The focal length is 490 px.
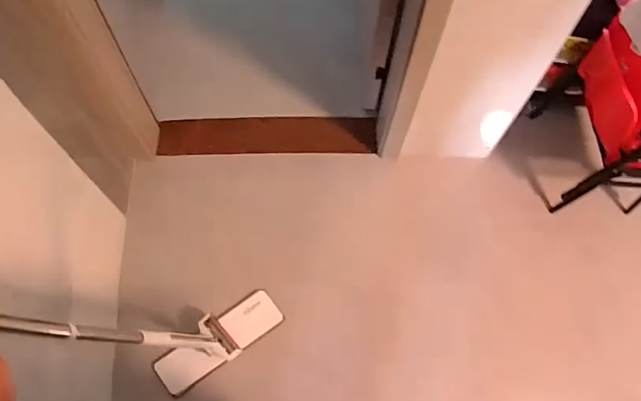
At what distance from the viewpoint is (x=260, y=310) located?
4.669 feet

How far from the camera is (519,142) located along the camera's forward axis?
167.3 centimetres

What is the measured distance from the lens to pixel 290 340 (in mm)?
1402

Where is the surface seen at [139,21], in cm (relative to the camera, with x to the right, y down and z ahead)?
(-74.9, -77.2, 187.9)

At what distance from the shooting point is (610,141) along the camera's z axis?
4.058ft

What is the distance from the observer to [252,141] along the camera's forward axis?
1651mm

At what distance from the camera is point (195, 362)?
134.0cm

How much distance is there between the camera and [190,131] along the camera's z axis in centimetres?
165.3

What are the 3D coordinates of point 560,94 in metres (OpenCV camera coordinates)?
(0.877, -0.391, 1.598)

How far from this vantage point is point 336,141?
5.474 feet

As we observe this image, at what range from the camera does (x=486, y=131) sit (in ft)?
5.11

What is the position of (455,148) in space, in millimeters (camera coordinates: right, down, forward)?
(473, -183, 1655)
